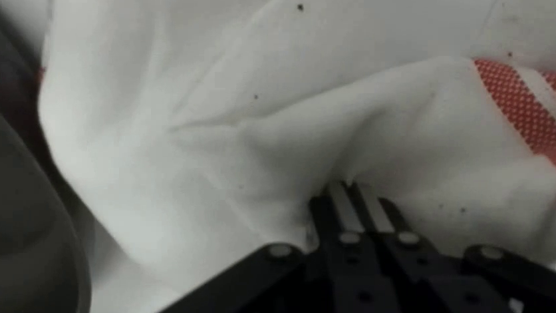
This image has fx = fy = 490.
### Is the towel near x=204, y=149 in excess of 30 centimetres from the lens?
no

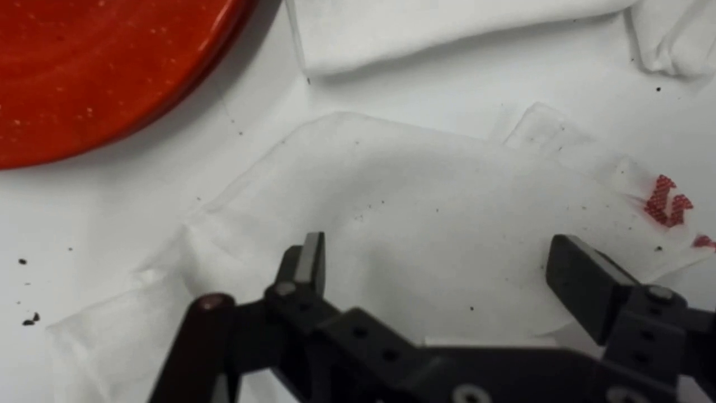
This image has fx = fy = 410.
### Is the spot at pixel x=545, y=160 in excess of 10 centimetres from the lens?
yes

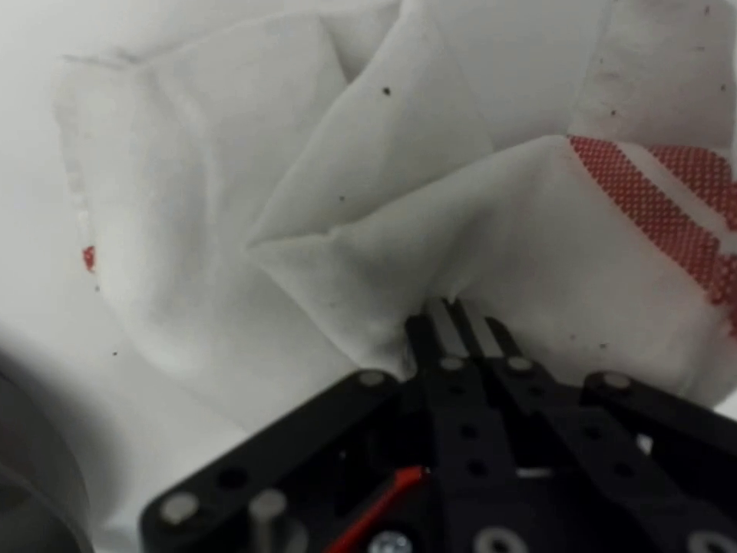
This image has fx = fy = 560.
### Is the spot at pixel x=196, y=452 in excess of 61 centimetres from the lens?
no

